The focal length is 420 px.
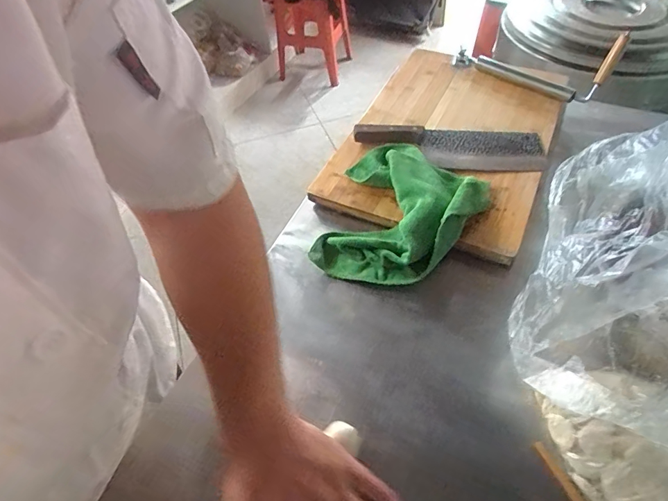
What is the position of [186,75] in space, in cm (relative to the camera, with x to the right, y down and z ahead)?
(-9.1, -10.8, 27.1)

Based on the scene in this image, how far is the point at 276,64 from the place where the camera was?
8.211 ft

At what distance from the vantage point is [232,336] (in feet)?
1.181

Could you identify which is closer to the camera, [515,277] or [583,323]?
[583,323]

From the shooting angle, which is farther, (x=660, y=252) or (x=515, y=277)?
(x=515, y=277)

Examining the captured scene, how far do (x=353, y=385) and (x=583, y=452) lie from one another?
23.6 cm

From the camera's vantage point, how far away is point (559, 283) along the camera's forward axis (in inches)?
16.11

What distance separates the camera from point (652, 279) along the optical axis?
34.8 cm

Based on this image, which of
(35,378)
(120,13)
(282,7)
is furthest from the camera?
(282,7)

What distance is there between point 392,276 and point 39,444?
0.391 metres

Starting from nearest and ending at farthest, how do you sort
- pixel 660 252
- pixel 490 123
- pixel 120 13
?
pixel 120 13 → pixel 660 252 → pixel 490 123

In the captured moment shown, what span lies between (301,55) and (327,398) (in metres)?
2.459

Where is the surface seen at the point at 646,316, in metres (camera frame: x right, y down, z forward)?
(0.289, 0.061, 0.366)

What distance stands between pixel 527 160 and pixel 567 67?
44.9 centimetres

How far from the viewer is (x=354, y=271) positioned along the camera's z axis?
561 millimetres

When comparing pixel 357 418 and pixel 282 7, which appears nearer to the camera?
pixel 357 418

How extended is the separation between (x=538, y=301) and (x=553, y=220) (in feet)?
0.471

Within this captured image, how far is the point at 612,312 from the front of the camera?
0.353 meters

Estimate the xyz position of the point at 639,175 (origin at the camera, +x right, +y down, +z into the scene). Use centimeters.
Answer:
(31.7, -7.8, 41.1)

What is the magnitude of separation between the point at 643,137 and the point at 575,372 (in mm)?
313

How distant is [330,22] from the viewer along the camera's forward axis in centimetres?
218.4

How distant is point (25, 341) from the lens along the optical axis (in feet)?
0.785

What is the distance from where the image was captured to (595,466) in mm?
367
